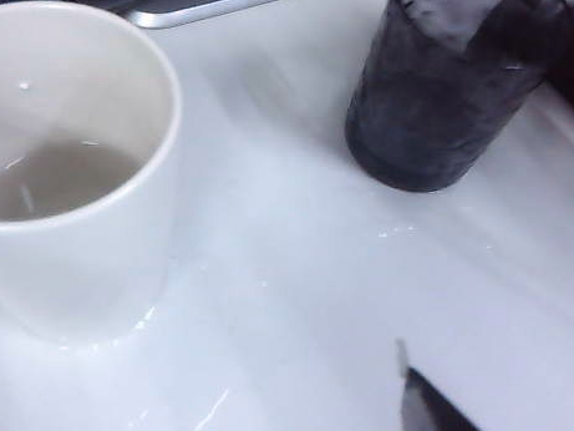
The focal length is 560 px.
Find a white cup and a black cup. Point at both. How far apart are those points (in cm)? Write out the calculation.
White cup: pixel (24, 123), depth ≈ 21.6 cm
Black cup: pixel (475, 26), depth ≈ 22.8 cm
Difference in the image plane ≈ 18.1 cm
Depth difference = 22.8 - 21.6 = 1.2 cm
Total distance = √(difference in the image plane² + depth difference²) = √(18.1² + 1.2²) = 18.1 cm
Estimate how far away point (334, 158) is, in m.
0.311
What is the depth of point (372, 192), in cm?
30.1
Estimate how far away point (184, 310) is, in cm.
25.7
